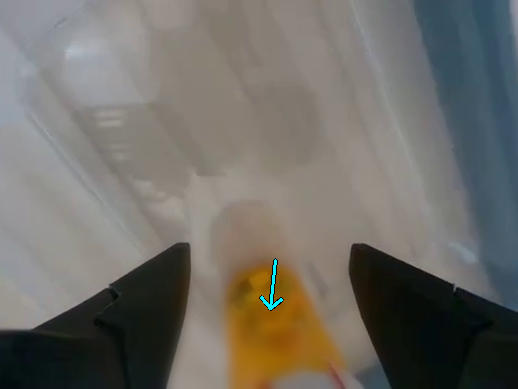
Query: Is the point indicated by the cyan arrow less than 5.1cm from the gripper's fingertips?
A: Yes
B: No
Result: A
